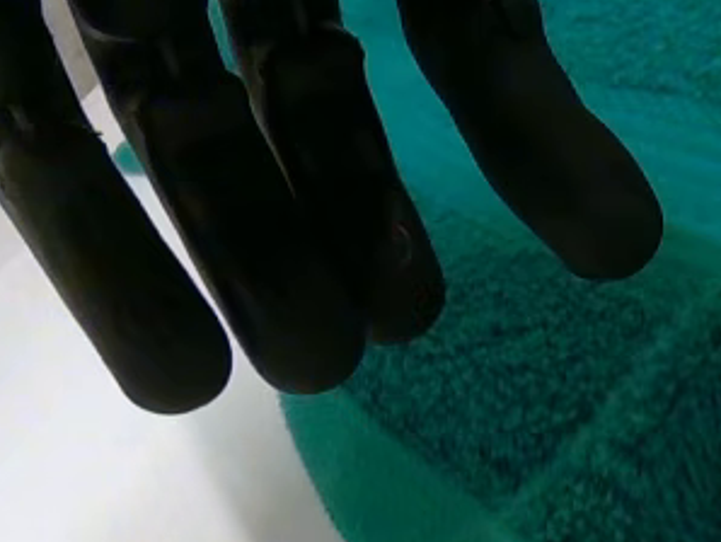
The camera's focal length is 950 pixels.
### Is the point at (x=37, y=371) out past 60 cm from the camera?
no

### If I'm looking through this camera, how far away is the point at (x=134, y=509)? (Unit: centimetres)
roughly 21.6 cm

### Which has the lower depth value, the point at (x=49, y=407) or the point at (x=163, y=516)?
the point at (x=163, y=516)

### How much distance separates the camera from the point at (x=93, y=494)? (Unit: centimetres)
roughly 23.4 cm

### Depth check: which is nearer the camera, the point at (x=32, y=293) or the point at (x=90, y=509)?
the point at (x=90, y=509)

